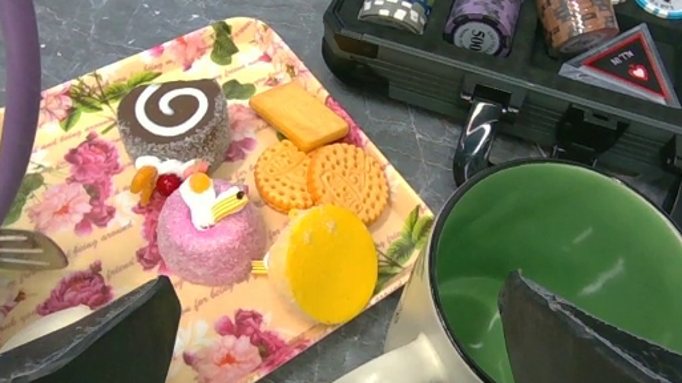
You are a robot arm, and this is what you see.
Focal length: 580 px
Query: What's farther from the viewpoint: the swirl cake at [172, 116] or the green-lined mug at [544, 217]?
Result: The swirl cake
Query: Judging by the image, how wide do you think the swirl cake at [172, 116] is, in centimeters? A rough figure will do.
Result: 6 centimeters
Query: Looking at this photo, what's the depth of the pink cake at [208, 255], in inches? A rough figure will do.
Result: 11 inches
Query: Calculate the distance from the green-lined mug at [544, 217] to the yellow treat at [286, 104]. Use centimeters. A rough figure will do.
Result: 17 centimeters
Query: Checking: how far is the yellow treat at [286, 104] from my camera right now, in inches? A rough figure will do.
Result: 13 inches
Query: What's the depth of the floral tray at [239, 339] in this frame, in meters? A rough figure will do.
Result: 0.28 meters
